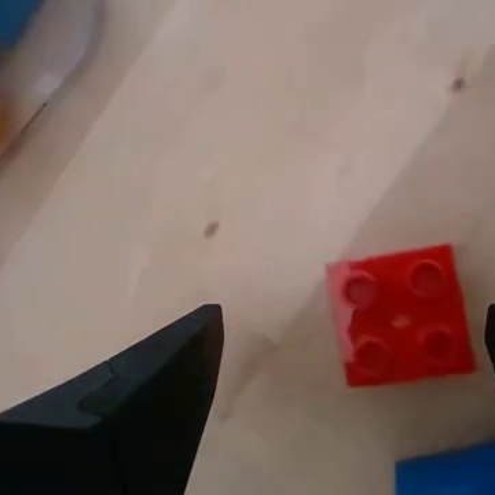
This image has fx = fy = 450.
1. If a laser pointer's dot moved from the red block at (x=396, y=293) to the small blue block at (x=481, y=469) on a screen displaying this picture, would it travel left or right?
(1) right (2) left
1
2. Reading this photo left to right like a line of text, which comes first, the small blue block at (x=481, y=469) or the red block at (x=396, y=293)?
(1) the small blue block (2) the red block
2
